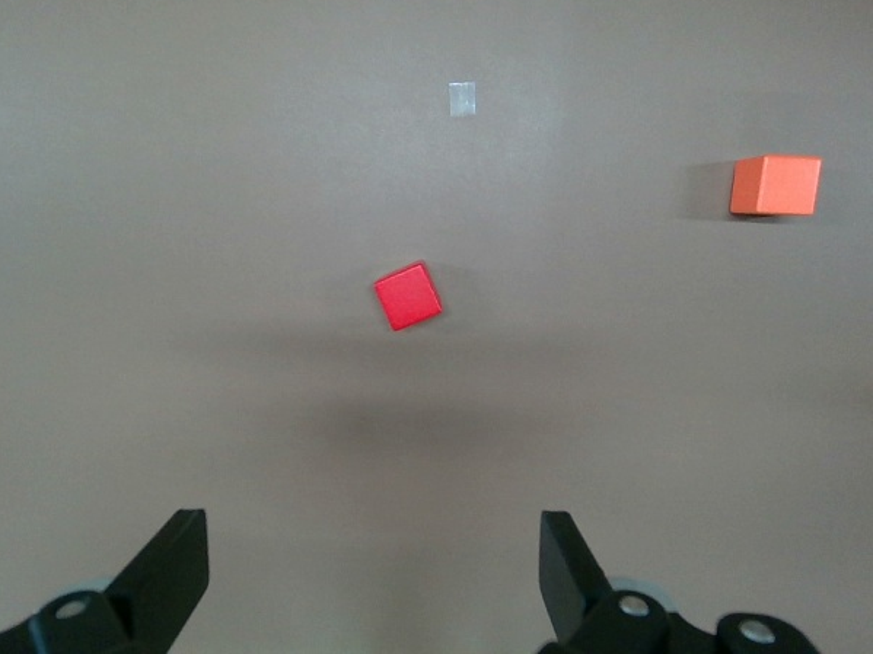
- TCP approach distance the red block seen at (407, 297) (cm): 35.9
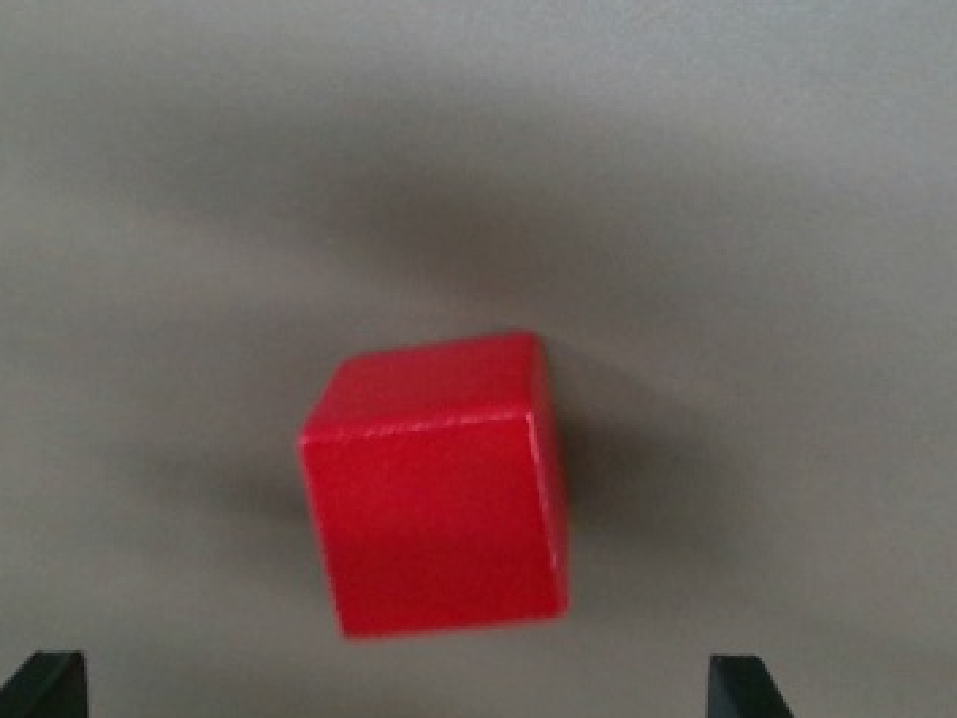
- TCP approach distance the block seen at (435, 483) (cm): 4.7
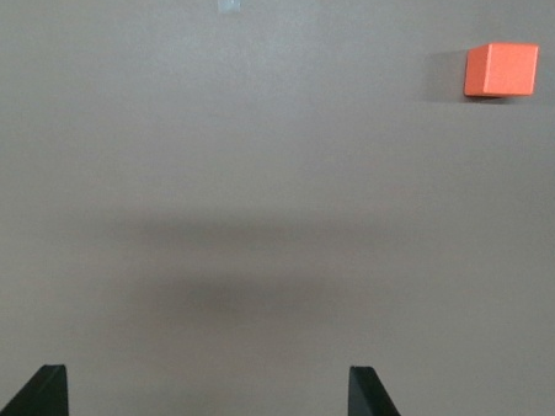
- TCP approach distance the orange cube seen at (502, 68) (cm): 31.7
